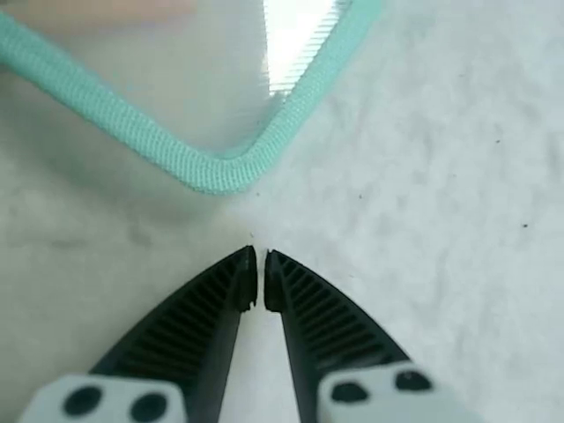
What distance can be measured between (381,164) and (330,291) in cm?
5.8

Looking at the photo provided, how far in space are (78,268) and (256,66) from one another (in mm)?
95

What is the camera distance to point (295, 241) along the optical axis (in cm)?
14.2

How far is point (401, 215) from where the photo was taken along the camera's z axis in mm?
146

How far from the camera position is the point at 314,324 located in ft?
0.321

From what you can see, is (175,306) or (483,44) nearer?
(175,306)

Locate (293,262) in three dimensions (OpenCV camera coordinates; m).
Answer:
(0.001, 0.016, 0.127)

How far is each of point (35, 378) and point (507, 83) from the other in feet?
0.654

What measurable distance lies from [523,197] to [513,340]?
0.053 m

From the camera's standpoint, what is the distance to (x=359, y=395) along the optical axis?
74mm

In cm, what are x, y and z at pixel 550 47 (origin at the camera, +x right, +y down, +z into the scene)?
(10.3, -6.6, 15.8)

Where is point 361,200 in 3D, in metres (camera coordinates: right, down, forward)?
(0.026, -0.004, 0.146)

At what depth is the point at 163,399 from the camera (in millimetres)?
73

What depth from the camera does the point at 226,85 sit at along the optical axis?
14.7 cm

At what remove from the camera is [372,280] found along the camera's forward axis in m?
0.142

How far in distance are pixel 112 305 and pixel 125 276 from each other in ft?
0.034

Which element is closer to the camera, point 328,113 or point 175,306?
point 175,306

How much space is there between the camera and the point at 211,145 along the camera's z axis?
143 mm

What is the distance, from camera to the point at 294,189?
0.474ft

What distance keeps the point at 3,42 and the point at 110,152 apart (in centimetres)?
4.7

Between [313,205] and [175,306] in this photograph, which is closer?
[175,306]
